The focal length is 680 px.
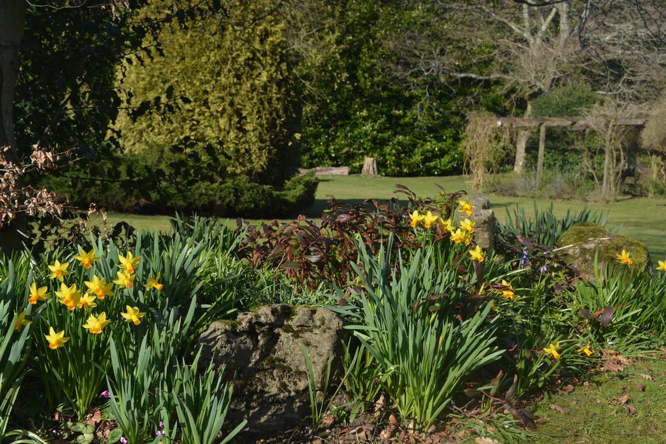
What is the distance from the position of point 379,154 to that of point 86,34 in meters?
14.2

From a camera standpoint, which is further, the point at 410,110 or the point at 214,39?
the point at 410,110

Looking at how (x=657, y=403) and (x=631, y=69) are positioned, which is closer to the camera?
(x=657, y=403)

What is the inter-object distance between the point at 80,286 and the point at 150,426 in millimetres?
878

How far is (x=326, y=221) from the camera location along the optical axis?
483cm

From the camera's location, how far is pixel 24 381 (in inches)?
127

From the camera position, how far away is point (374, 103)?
64.6ft

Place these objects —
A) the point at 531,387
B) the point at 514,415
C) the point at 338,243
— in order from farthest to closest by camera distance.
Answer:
1. the point at 338,243
2. the point at 531,387
3. the point at 514,415

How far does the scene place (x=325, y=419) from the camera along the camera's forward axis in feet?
11.3

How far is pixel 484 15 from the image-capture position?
19.3 metres

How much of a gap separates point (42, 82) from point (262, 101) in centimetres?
504

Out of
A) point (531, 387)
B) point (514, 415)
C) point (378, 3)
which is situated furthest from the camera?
point (378, 3)

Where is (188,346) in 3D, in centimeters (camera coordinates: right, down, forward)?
(-70, 61, 329)

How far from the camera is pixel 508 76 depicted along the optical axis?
19344mm

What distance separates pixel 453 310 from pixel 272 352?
3.29ft

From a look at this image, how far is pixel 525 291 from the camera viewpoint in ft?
15.9

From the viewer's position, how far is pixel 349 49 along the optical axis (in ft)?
62.5

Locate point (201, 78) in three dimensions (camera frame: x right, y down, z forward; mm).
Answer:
(-1942, -2120, 10000)

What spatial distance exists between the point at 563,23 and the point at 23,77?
55.7ft

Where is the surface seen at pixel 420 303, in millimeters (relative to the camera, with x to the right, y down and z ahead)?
(456, 424, 3535)

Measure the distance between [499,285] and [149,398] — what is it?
208 centimetres

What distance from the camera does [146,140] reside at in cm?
1054

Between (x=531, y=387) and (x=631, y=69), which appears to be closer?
(x=531, y=387)
